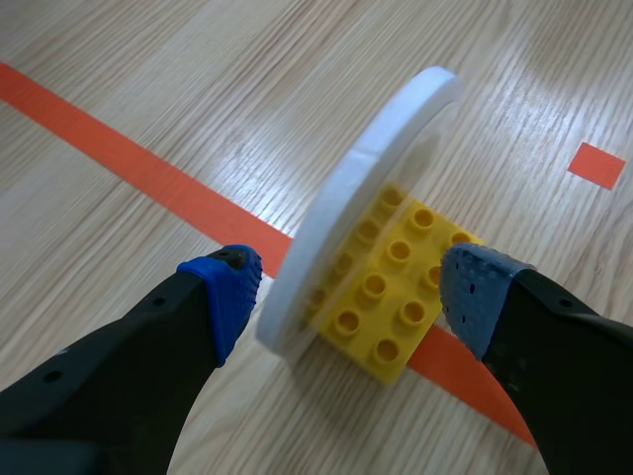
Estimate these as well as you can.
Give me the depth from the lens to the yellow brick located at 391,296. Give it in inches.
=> The camera is 5.5 in from the yellow brick located at 391,296.
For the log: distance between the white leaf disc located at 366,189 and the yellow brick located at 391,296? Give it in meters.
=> They're about 0.071 m apart.
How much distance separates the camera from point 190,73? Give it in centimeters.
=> 22.4 cm.
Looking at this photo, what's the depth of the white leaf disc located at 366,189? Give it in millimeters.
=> Around 76 mm.
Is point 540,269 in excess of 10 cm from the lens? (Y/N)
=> Y.
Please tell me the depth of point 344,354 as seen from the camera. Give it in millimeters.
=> About 154 mm.
